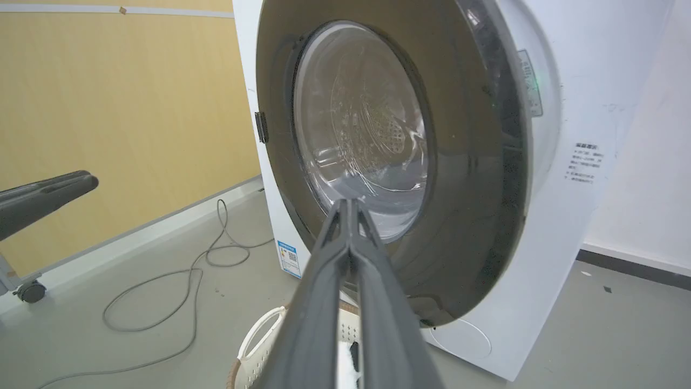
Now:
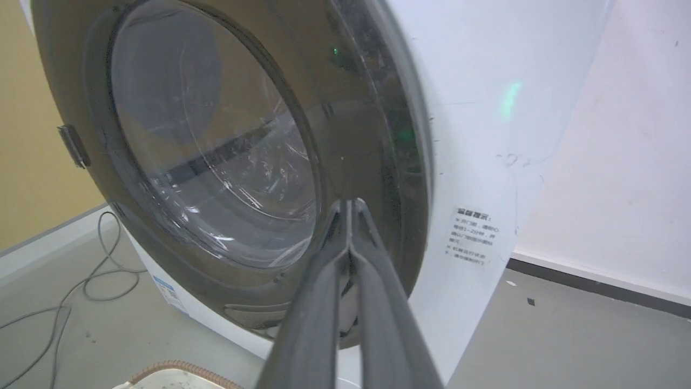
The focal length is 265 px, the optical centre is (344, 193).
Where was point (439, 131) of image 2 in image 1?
[565, 92]
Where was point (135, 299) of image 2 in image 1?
[251, 266]
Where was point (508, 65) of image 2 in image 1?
[610, 52]
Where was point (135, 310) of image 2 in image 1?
[252, 274]
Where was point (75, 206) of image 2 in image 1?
[196, 194]
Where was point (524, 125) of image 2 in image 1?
[620, 85]
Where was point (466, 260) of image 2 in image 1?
[580, 181]
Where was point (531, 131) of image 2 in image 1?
[625, 88]
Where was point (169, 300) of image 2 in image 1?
[286, 263]
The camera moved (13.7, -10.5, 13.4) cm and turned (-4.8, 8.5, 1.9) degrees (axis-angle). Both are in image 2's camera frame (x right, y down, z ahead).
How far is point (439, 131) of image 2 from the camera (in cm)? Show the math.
In image 1: (565, 92)
Lens distortion: too large to triangulate
Depth by eye: about 17.6 cm
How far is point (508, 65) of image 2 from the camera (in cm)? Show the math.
In image 1: (610, 52)
Lens distortion: too large to triangulate
Depth by eye: about 14.3 cm
